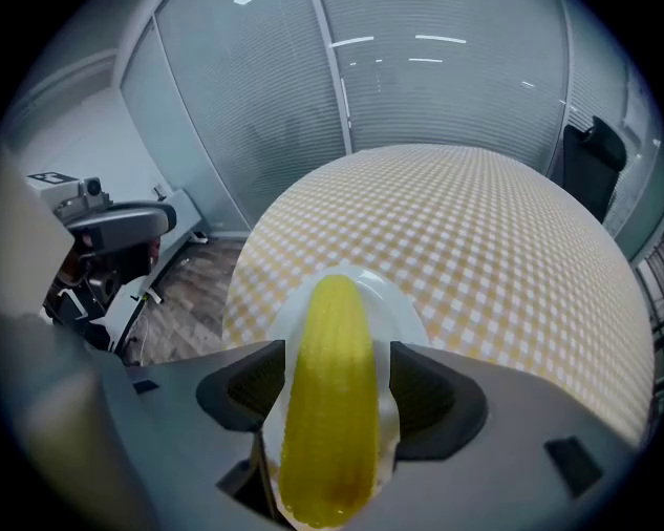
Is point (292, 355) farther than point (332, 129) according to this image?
No

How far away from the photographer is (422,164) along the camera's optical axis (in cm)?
33.3

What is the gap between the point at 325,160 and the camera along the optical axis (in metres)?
0.787

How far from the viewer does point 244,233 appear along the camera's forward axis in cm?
159.4

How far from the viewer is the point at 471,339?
0.095 m

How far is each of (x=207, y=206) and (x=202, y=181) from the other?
1.152 feet

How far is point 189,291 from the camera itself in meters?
1.391

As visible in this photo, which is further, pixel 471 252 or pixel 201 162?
pixel 201 162

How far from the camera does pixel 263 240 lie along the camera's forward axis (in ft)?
0.773

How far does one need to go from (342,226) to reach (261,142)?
3.266ft

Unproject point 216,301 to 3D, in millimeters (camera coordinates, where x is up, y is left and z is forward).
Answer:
(-319, 1017, 1206)

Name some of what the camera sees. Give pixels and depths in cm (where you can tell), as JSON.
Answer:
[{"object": "small white plate", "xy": [404, 305], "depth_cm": 11.7}, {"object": "yellow corn cob", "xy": [329, 397]}]

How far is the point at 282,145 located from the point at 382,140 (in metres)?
0.554

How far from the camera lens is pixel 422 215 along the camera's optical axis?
199mm

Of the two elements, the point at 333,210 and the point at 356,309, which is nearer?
the point at 356,309

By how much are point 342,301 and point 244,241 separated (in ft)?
6.264

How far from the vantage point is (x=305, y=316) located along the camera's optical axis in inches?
5.02

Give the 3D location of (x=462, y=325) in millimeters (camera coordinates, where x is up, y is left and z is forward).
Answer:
(-49, -106, 104)
